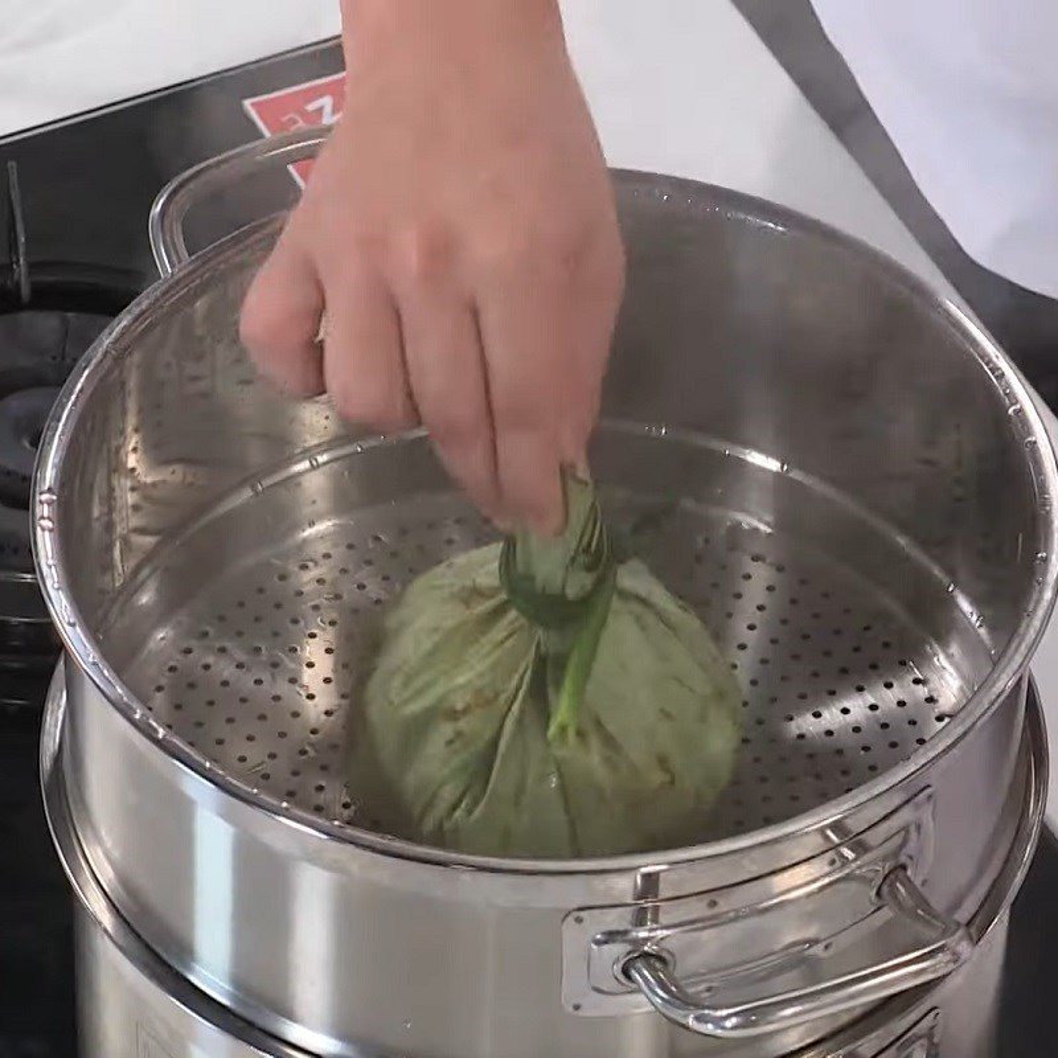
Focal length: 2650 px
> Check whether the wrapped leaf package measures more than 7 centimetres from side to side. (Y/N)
Y
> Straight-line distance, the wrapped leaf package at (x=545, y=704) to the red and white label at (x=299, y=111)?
roughly 39.1 centimetres
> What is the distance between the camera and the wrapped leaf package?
roughly 96.8 centimetres
